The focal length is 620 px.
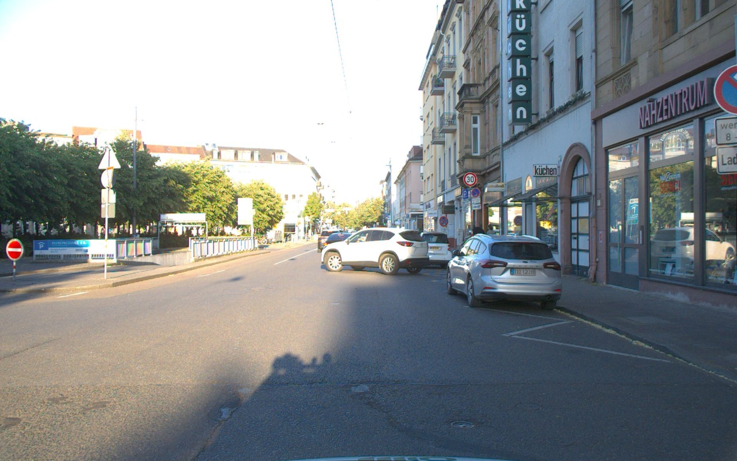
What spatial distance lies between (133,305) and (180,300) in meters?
0.98

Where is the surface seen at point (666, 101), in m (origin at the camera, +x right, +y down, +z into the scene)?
(6.31, -2.58, 13.41)

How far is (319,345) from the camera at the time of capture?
8.18 m

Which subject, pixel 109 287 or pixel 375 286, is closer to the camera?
pixel 375 286

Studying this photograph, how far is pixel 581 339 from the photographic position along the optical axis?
29.6 feet

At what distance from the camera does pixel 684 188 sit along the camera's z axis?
13523 millimetres

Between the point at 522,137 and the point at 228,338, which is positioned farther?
the point at 522,137

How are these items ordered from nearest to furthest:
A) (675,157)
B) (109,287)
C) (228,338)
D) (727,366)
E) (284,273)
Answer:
(727,366) < (228,338) < (675,157) < (109,287) < (284,273)

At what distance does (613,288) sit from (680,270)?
7.41ft

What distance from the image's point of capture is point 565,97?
20.5m

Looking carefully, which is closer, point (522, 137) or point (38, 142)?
point (522, 137)

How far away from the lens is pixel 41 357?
7.43 meters

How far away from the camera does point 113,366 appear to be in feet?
22.3

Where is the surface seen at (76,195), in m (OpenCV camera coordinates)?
(-20.12, -2.02, 41.92)

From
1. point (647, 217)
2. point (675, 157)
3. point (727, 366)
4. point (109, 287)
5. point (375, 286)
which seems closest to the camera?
point (727, 366)

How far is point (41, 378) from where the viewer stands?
6.39 metres

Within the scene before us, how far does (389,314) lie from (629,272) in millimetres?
7703

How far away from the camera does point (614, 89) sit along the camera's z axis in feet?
54.4

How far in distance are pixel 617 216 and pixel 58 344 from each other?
45.9ft

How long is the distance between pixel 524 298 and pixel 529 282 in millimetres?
518

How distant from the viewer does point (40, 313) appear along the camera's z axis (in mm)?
12173

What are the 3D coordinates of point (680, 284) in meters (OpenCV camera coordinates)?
(6.47, 1.17, 13.10)

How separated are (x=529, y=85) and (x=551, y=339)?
635 inches
